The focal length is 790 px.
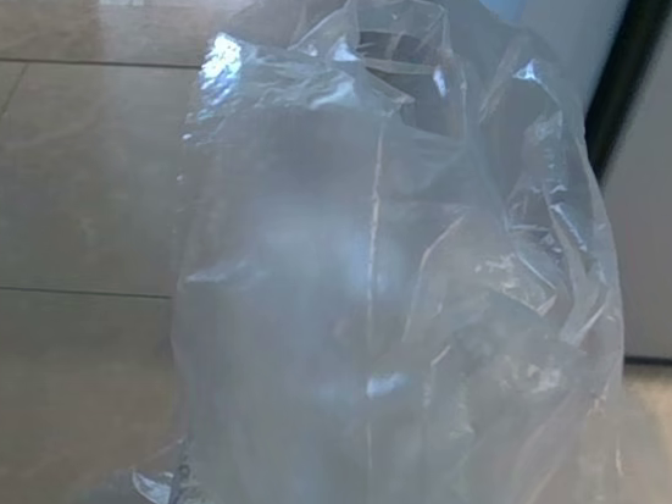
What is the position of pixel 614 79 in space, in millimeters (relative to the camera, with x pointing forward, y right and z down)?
(789, 256, -159)

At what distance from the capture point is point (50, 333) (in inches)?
38.14

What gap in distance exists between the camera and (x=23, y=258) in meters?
1.070

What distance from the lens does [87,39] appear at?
61.17 inches

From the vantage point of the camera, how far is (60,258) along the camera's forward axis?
3.535 ft

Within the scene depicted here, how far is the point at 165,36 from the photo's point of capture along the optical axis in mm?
1585

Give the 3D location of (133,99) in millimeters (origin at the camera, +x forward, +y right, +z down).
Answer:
(1403, -365, -272)

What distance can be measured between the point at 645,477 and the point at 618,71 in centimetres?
43.6

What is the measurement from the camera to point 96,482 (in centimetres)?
81.7

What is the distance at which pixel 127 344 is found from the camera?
0.971 m

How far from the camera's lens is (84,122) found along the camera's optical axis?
4.388 ft

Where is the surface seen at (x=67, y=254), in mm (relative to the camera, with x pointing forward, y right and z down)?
(1083, -381, 2)

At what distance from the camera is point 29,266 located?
41.68 inches
